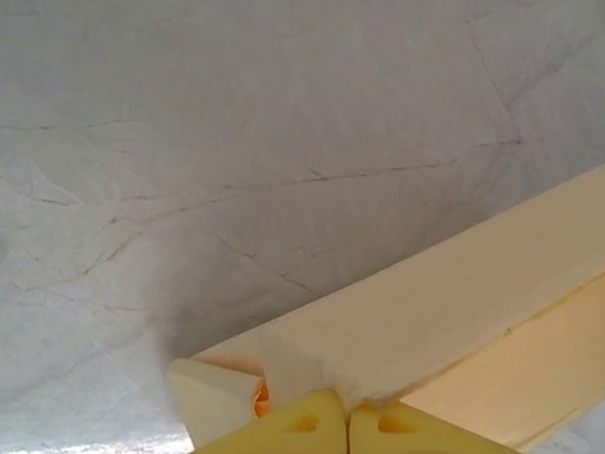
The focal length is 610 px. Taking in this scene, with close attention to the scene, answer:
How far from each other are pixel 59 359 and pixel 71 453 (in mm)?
33

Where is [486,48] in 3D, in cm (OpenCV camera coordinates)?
(7.9, -7.6, 25.0)

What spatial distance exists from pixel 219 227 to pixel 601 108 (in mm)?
192

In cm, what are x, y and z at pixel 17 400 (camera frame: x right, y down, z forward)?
(-9.0, 5.5, 20.0)

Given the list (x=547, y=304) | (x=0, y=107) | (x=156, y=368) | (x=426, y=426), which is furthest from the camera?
(x=156, y=368)

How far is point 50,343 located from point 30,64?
8.8 centimetres

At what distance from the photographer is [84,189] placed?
0.199 metres

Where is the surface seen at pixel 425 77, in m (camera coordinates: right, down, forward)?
(0.050, -0.061, 0.241)

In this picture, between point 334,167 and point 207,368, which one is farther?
point 334,167

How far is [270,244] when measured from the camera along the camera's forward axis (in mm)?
225

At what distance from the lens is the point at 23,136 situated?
0.624ft

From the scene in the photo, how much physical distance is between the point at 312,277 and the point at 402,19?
0.351ft

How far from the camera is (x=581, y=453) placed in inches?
11.91

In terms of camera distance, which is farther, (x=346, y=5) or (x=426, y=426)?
(x=346, y=5)

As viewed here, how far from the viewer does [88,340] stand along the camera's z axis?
0.675 feet

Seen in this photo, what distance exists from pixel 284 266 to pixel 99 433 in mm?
84

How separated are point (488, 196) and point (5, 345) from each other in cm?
19.2

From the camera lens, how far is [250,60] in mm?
214

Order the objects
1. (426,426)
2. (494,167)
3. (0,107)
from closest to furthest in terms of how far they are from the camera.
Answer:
(426,426)
(0,107)
(494,167)

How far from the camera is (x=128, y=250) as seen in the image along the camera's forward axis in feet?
0.678

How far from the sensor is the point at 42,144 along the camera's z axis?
0.632ft

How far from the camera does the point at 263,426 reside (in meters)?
0.080

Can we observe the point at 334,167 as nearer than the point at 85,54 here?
No
